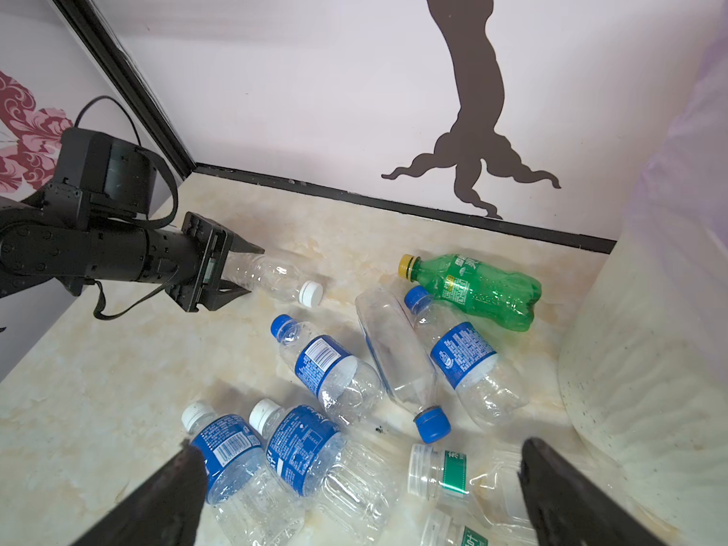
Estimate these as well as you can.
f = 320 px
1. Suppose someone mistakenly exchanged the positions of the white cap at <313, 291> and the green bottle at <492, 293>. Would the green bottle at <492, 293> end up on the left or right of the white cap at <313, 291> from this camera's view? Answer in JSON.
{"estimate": "left"}
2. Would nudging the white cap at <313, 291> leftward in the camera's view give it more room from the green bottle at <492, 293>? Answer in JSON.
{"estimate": "yes"}
